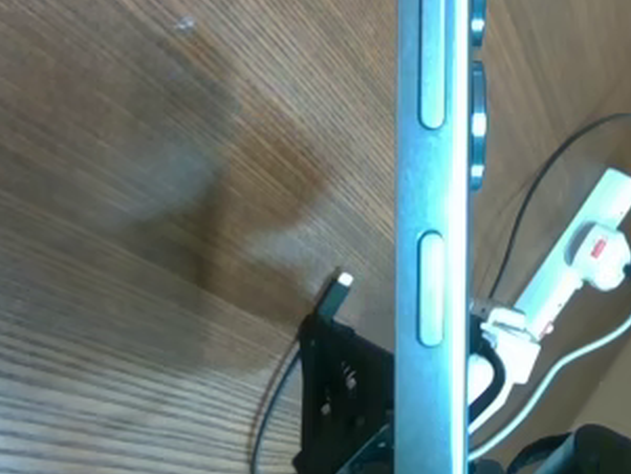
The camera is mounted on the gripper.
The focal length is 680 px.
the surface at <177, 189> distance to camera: 31.2cm.
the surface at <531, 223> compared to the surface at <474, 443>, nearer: The surface at <531, 223>.
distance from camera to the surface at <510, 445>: 76.8cm.
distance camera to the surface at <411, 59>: 7.1cm.
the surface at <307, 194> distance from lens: 36.3cm.
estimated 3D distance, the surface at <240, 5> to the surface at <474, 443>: 53.6cm.
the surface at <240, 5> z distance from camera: 29.0cm.
